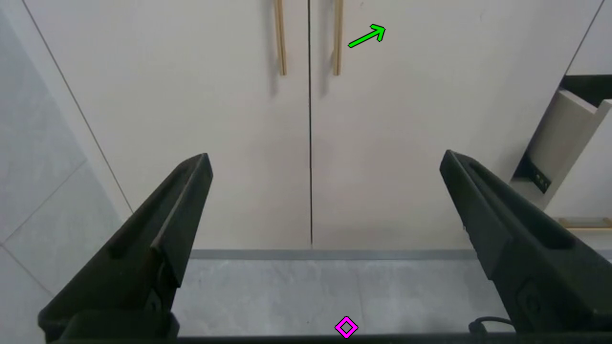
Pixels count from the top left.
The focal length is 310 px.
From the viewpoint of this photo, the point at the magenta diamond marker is seventy-three centimetres away.
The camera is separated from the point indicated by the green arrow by forty-four centimetres.
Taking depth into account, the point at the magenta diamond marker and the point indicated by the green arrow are sixty-three centimetres apart.
